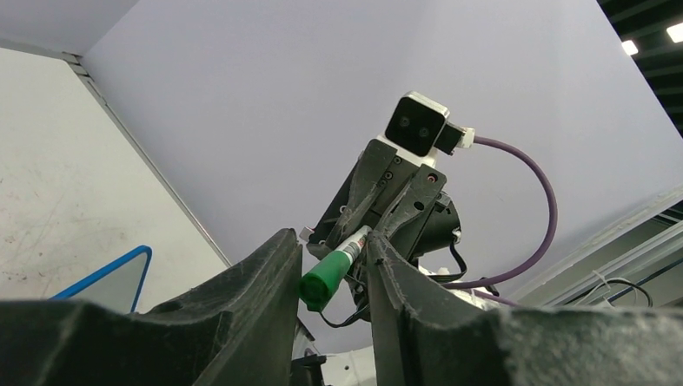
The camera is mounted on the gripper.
(1) Assess if the spot at <96, 185> is at a larger distance from the camera than the spot at <547, 300>.
A: Yes
B: No
Solution: B
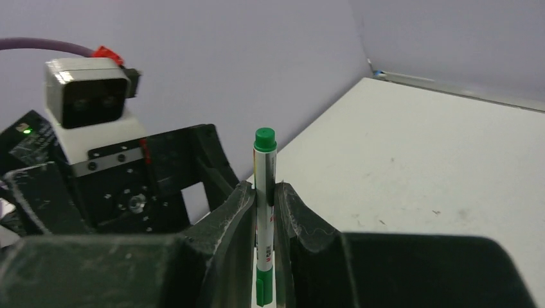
(2) Assess if the spot at <121, 83> is at a larger distance from the camera than the spot at <53, 32>.
A: Yes
B: No
Solution: B
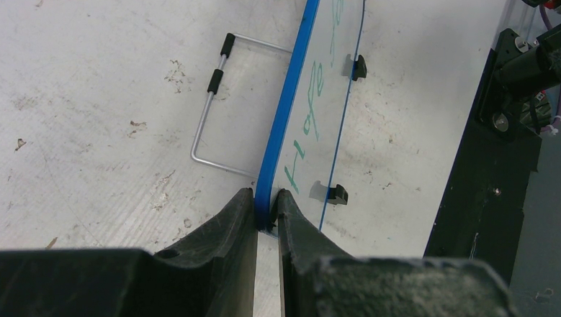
(3) Assess if the spot at <207, 274> is at a larger distance from the camera than the spot at <143, 237>.
A: No
B: Yes
Solution: A
